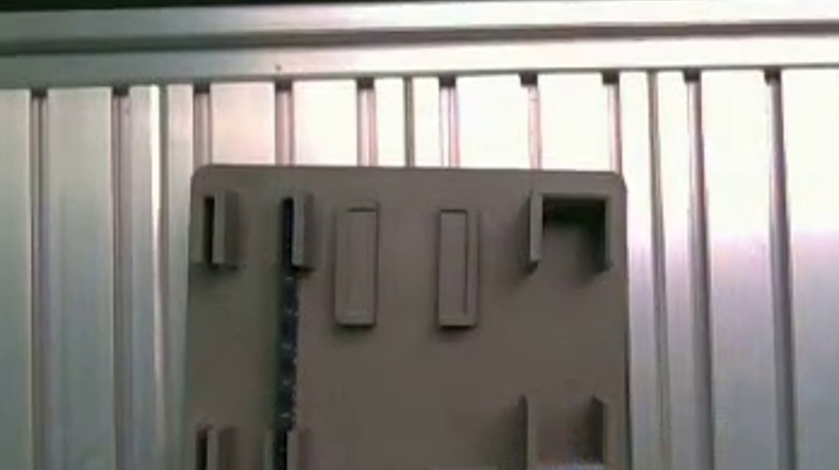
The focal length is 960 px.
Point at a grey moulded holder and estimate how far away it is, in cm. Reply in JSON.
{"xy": [408, 331], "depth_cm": 44.6}
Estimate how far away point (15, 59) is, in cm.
45.7
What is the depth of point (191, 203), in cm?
43.9
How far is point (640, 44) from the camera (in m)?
0.465
